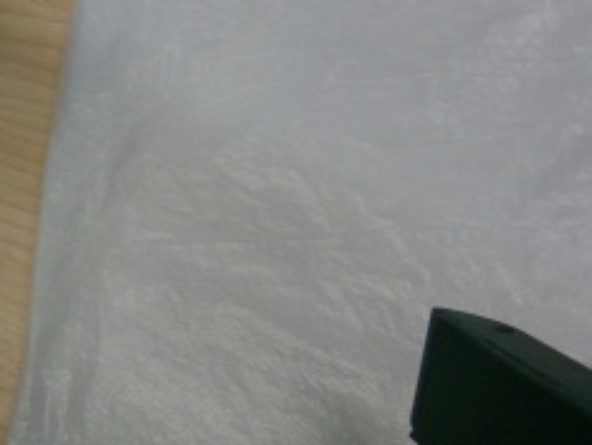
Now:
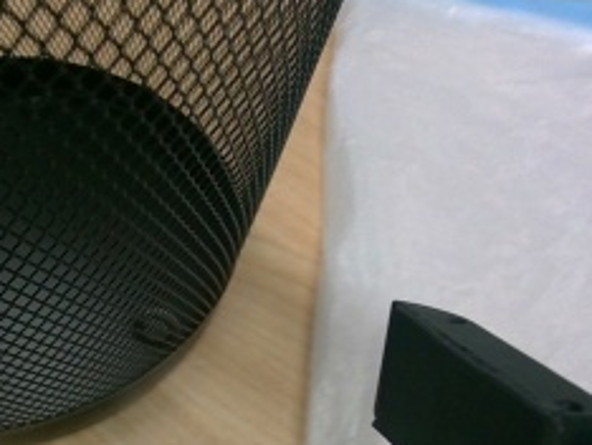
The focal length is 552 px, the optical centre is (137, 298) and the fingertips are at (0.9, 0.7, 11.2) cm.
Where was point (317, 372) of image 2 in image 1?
[57, 124]
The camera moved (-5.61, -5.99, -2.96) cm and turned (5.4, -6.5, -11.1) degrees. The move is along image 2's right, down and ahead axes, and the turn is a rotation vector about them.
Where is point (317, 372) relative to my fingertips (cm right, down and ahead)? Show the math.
In image 1: (57, 124)
Lens distortion: small
Corrected for the turn = (57, 124) rotated by (-5.4, 6.5, 11.1) degrees = (150, 175)
Disparity in y = 175 − 372 = -197 px
Pixels from centre = 175 − 298 = -123 px
Depth = (focal length × move down − pixels from centre × move ahead) ÷ disparity = (552 × (-5.99) − (-123) × (-2.96)) ÷ (-197) = (-3306.48 − 364.08) ÷ (-197) = -3670.56 ÷ (-197) = 18.6 cm
Right of the camera = (x − centre x) × depth ÷ focal length = (317 − 137) × 18.6 ÷ 552 = 6.1 cm
Down from the camera = (y − centre y) × depth ÷ focal length = (372 − 298) × 18.6 ÷ 552 = 2.5 cm
Offset = (right, down, depth) − fingertips = (6.1, 2.5, 18.6) − (0.9, 0.7, 11.2) = (5.2, 1.8, 7.4) cm
Between the fingers? no
